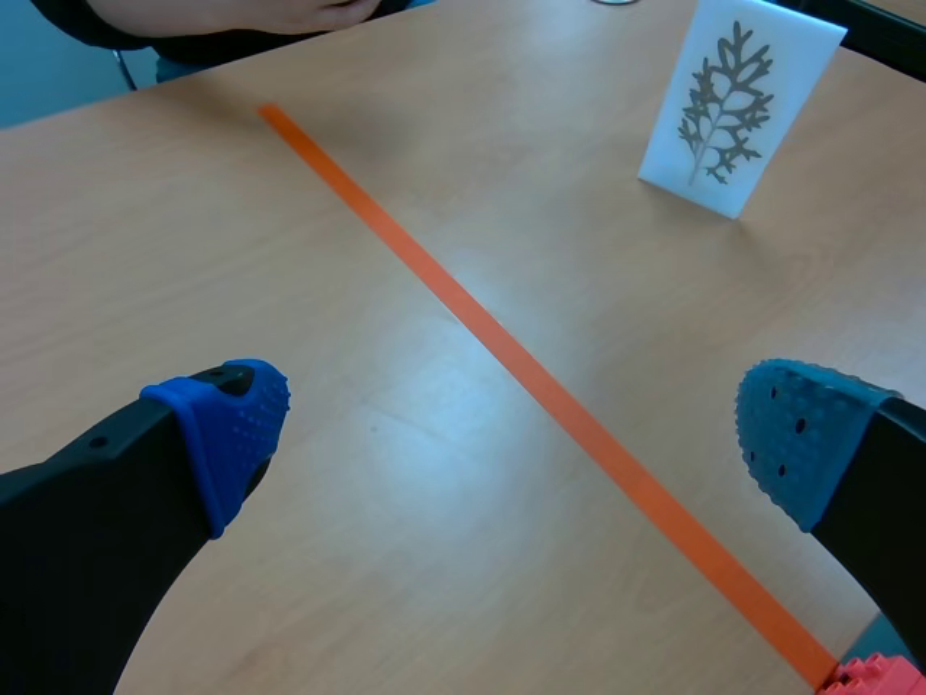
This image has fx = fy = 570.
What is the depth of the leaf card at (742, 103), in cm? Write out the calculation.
Real span ≈ 9.1 cm
Opposite edges: (673, 73), (790, 124)
Span in the image = √((790 − 673)² + (124 − 73)²) = 128 px
Distance from the camera = focal length × real span ÷ span in the image = 570 × 9.1 ÷ 128 = 40.5 cm
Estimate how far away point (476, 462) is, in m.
0.332
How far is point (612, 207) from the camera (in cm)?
47.1
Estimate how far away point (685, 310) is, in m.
0.408
